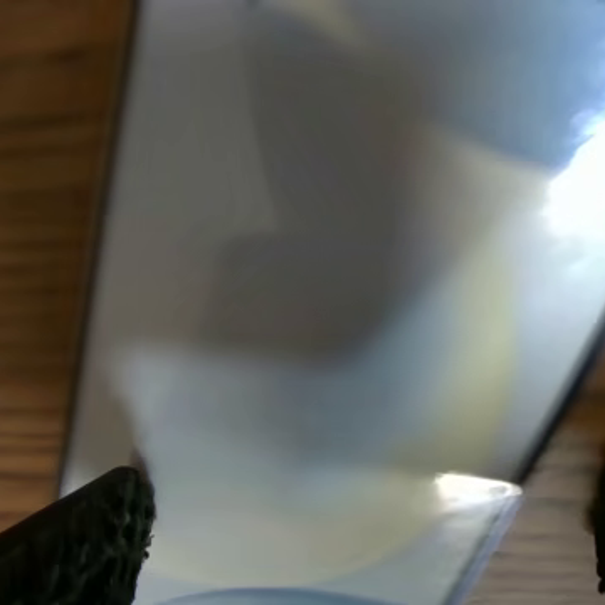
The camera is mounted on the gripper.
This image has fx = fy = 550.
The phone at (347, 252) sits 4 cm from the gripper's fingertips.
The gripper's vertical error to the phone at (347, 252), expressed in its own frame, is 4 cm up.
